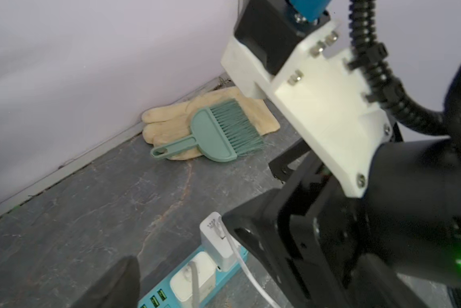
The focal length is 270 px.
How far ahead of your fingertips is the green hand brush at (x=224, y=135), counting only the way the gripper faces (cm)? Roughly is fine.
~38 cm
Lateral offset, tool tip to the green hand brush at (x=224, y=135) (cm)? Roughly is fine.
3 cm to the left
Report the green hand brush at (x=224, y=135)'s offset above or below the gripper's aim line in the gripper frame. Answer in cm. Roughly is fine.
17 cm down
